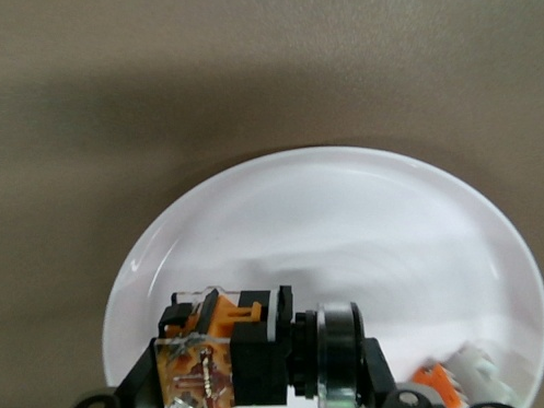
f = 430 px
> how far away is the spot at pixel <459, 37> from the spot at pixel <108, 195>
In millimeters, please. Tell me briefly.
approx 150 millimetres
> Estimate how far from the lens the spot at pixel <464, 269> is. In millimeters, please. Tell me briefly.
179 millimetres, roughly.
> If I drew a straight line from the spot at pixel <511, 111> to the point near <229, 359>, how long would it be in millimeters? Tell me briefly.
roughly 141 millimetres
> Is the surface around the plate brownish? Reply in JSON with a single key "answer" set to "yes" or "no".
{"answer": "yes"}
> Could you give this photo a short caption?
Orange and black component above a plate
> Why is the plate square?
It isn't square; it's round.
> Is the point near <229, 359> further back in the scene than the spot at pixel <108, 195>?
No.
